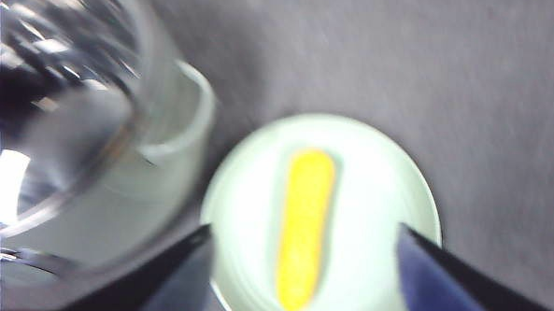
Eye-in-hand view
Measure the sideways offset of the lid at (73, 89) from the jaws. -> Left by 21.9cm
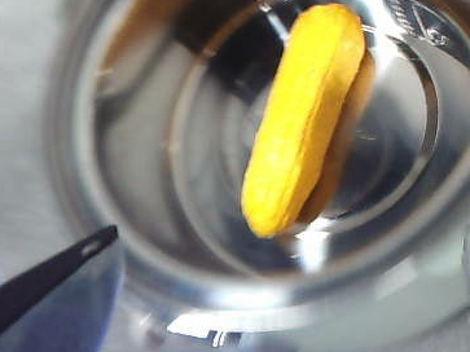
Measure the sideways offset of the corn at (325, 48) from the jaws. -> Right by 1.7cm
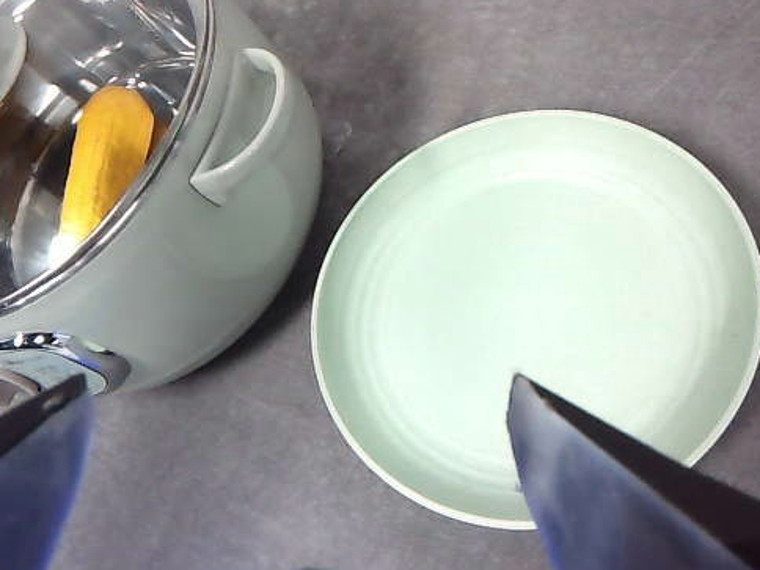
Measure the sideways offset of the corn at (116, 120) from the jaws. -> Left by 10.9cm
